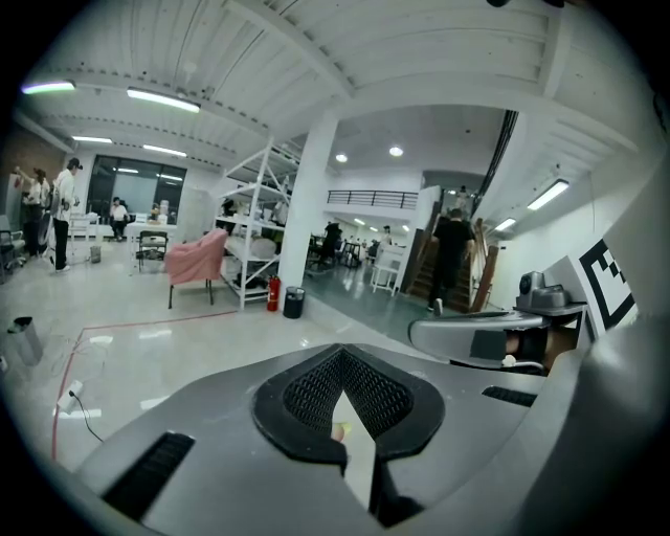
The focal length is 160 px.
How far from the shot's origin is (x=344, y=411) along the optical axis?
2.687 ft

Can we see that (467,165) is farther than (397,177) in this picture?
No

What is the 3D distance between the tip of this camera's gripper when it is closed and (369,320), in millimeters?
1496

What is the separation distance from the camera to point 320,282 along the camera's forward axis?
244.2 centimetres

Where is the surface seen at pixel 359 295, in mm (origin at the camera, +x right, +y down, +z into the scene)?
(296, 412, 2185)

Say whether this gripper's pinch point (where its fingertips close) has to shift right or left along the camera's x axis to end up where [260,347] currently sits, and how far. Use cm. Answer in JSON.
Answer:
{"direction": "left", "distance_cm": 66.9}

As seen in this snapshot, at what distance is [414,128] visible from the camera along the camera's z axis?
12.123 feet

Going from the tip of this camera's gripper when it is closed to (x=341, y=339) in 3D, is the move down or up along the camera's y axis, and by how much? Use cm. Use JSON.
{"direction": "down", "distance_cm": 69.6}

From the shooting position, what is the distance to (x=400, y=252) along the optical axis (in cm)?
237.3

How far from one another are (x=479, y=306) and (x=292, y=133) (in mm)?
4140

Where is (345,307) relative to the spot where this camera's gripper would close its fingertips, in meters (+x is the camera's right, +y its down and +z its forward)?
(0.075, 0.400, 1.610)

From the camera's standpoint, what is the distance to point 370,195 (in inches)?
279.38

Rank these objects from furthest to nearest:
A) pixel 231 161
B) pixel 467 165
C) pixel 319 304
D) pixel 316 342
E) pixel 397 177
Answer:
pixel 397 177 > pixel 467 165 > pixel 231 161 > pixel 319 304 > pixel 316 342

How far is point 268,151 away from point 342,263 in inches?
146.05

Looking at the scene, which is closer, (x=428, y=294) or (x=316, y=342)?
(x=316, y=342)

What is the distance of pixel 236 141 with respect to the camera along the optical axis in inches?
104.42

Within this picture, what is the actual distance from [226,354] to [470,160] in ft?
24.911

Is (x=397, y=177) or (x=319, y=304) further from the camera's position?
(x=397, y=177)

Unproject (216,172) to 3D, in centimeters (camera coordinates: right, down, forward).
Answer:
(-416.9, -322.2, 411.8)

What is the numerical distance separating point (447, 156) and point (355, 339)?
663.7 cm

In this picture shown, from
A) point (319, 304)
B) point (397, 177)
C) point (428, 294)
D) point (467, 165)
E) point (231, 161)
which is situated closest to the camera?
point (319, 304)

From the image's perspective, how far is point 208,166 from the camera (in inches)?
151.09

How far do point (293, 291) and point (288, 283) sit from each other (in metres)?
0.142

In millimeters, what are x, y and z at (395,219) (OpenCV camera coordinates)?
(2489, -2078, 6576)

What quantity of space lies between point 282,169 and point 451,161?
20.180 feet

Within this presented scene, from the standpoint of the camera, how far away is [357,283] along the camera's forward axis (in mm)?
2845

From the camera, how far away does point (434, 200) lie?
4269mm
